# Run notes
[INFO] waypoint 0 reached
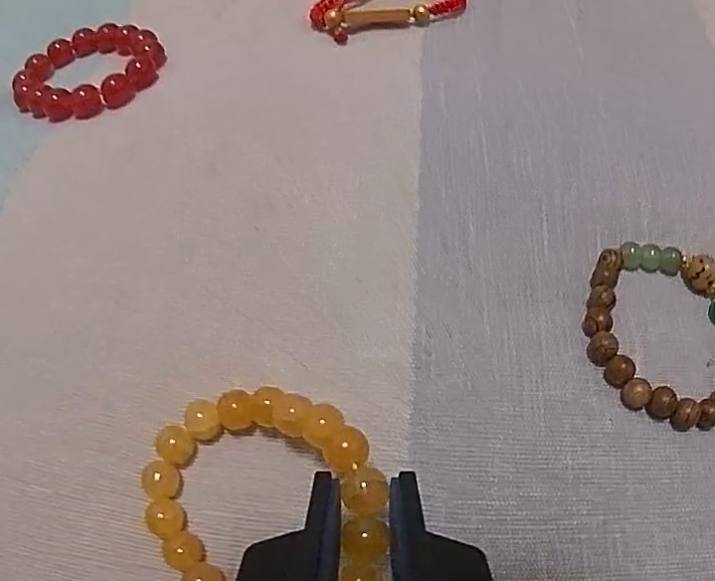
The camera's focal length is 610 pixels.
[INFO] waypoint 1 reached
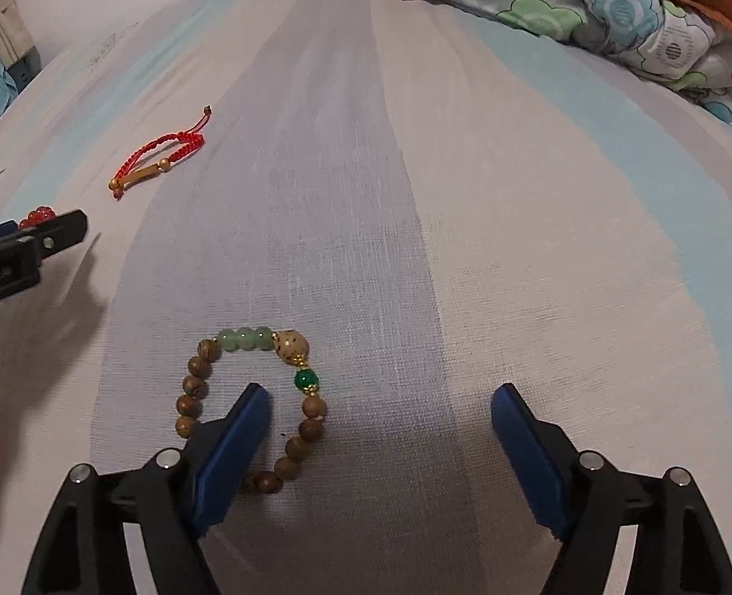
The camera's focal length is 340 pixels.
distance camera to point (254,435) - 96 mm
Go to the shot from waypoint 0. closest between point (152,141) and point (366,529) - Point (366,529)
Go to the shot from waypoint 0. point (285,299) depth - 175 mm
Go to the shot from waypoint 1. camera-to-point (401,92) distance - 230 mm
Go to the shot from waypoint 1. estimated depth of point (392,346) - 124 mm
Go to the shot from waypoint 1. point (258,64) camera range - 292 mm
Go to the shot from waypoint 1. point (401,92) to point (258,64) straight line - 180 mm
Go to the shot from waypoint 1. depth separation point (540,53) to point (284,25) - 53 mm
